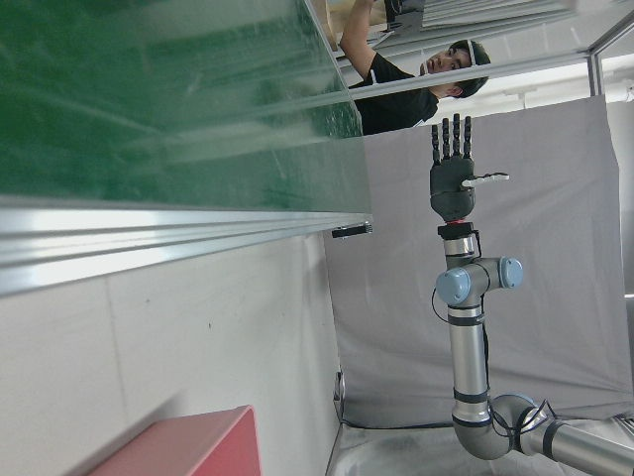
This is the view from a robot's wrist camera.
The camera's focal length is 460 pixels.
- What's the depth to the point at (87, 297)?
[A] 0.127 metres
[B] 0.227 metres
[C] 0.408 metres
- C
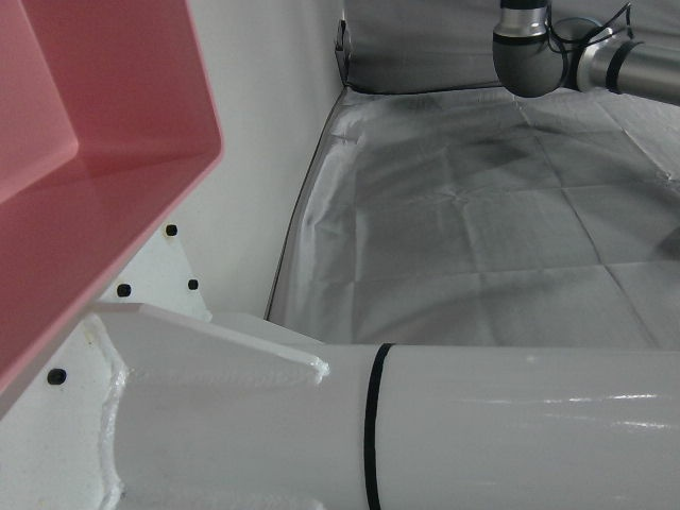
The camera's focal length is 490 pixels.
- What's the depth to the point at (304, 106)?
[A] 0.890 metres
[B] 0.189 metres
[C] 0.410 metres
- A
